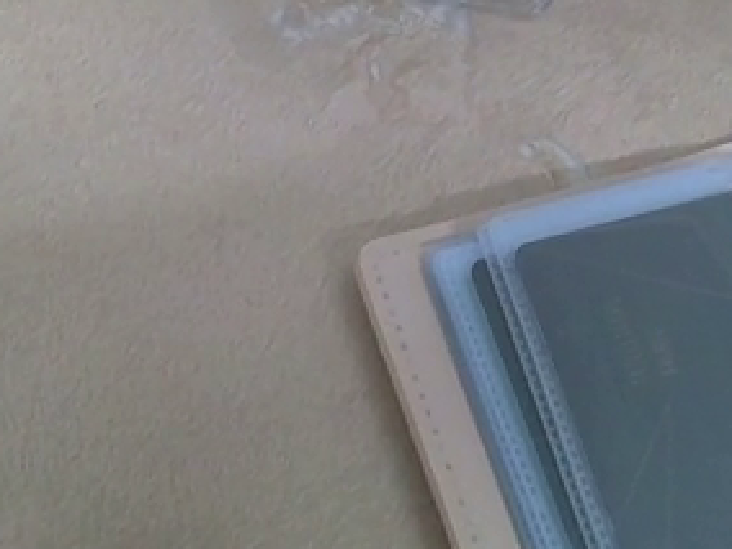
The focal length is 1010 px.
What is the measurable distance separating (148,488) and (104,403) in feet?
0.05

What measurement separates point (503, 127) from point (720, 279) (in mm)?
49

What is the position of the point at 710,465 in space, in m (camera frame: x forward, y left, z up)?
(0.176, -0.057, -0.031)

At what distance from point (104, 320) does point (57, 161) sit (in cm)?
3.1

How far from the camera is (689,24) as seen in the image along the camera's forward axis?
215mm

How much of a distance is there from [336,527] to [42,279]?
0.213 ft

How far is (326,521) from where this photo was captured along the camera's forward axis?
173mm

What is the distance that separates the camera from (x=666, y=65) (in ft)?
0.69

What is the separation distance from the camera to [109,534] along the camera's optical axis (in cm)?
16.5

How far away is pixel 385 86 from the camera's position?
19.6cm

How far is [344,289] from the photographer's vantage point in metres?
0.18

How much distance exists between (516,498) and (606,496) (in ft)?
0.05

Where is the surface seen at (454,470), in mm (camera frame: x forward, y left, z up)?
(175, -15, -32)

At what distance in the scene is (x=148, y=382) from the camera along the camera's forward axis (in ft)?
0.56

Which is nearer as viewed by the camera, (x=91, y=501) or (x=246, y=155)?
(x=91, y=501)

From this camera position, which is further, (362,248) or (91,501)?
(362,248)

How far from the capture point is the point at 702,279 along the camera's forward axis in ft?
0.60

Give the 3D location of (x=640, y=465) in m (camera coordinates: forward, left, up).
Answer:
(0.173, -0.045, -0.031)

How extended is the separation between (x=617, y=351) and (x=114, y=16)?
0.364 feet

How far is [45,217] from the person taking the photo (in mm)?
175
